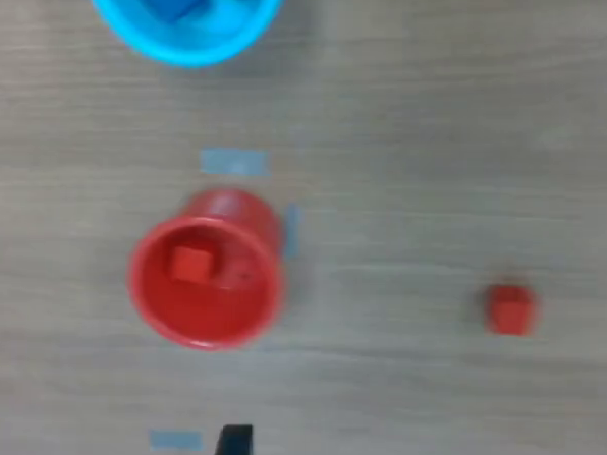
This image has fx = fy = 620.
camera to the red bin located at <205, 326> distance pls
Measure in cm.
about 40.9 cm
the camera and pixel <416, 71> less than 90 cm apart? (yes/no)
yes
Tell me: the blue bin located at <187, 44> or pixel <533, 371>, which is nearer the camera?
the blue bin located at <187, 44>
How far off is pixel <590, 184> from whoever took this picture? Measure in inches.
about 15.9 in
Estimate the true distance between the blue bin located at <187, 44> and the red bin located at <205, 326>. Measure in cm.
about 17.9 cm
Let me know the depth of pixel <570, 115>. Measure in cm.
about 38.5 cm
